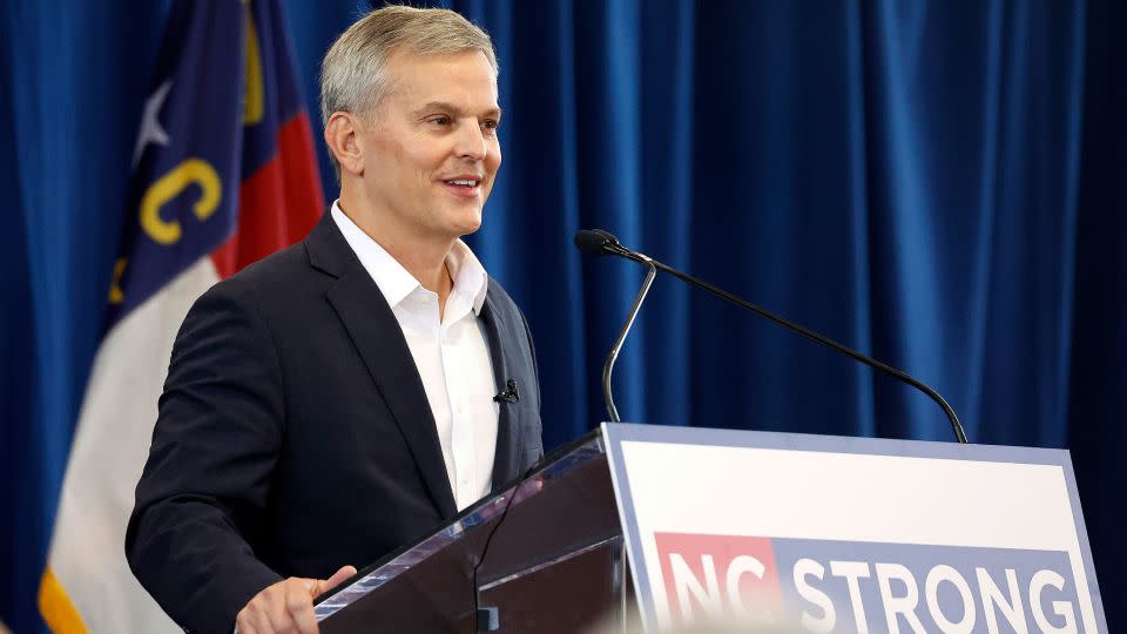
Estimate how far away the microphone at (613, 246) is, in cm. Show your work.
Edge pixels: (582, 229), (618, 422)
Physical size across the view: about 18.9 cm
Size in the image = sqrt((618 - 582)^2 + (422 - 229)^2) = 196 px
Focal length: about 5510 px
Distance = focal length * physical size / size in the image = 5510 * 18.9 / 196 = 531.3 cm
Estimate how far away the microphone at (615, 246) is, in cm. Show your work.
Edge pixels: (574, 243), (965, 430)
Physical size across the view: about 41.4 cm
Size in the image = sqrt((965 - 574)^2 + (430 - 243)^2) = 433 px
Distance = focal length * physical size / size in the image = 5510 * 41.4 / 433 = 526.8 cm
